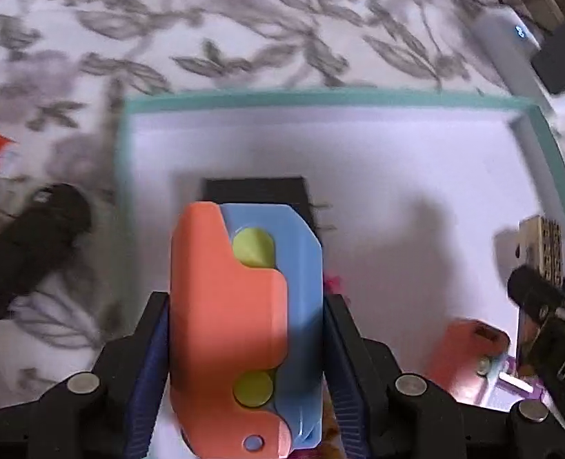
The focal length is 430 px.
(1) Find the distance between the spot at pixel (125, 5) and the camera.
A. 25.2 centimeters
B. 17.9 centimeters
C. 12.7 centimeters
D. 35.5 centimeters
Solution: A.
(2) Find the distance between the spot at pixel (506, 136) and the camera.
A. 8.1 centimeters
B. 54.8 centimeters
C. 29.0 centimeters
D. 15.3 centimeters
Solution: C.
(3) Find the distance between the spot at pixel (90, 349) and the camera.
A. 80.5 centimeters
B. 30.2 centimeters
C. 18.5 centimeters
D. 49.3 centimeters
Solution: C.
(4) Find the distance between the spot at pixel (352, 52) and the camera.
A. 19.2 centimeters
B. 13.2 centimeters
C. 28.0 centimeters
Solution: C.
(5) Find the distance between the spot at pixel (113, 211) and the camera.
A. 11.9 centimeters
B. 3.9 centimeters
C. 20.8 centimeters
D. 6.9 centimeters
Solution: C.
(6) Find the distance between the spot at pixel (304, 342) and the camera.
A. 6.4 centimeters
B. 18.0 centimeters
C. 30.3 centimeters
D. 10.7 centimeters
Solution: D.
